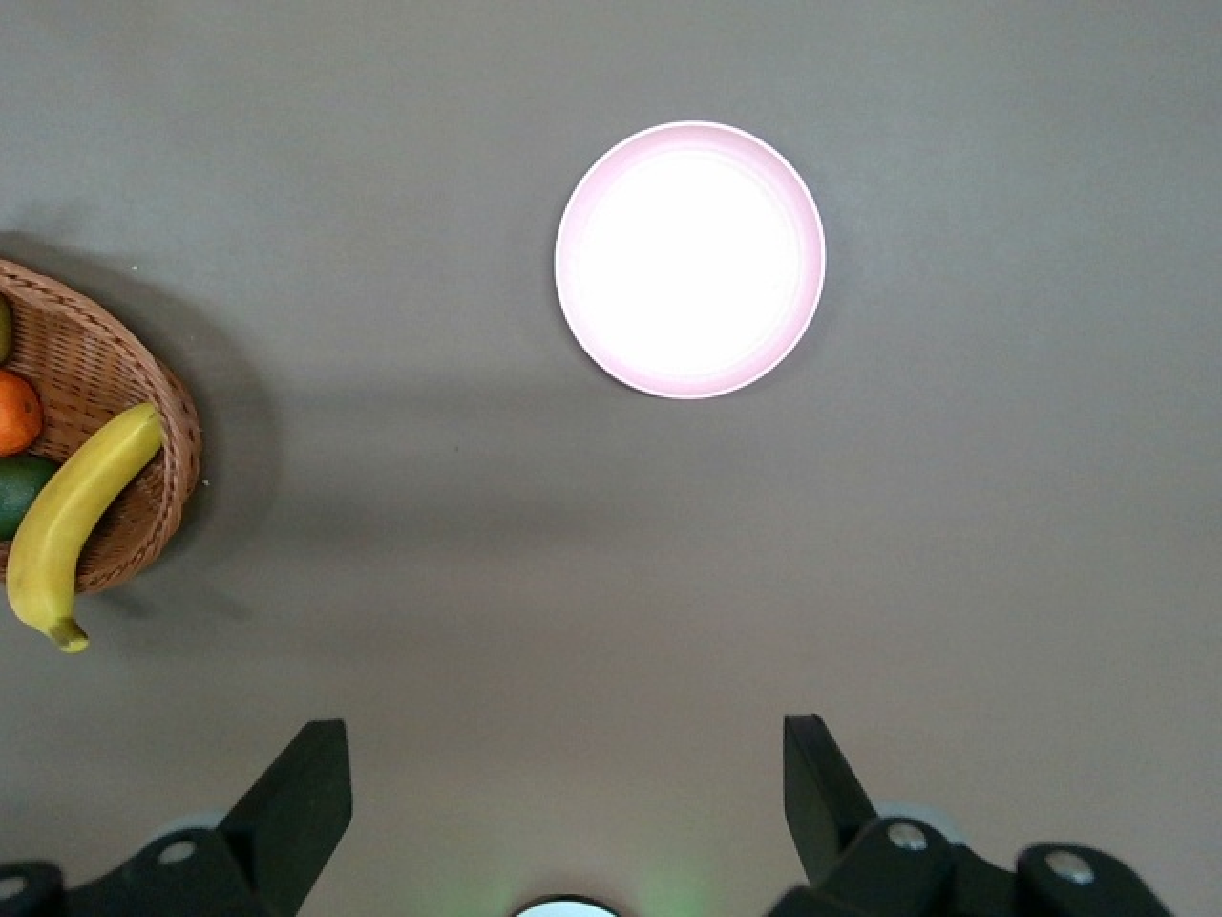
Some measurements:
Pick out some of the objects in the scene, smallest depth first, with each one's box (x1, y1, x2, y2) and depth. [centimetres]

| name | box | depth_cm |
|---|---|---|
| yellow banana | [6, 403, 162, 653] | 54.4 |
| pink and white plate | [556, 122, 825, 399] | 55.0 |
| orange fruit | [0, 369, 44, 457] | 56.3 |
| green fruit | [0, 455, 59, 541] | 56.5 |
| brown wicker basket | [0, 260, 202, 592] | 58.8 |

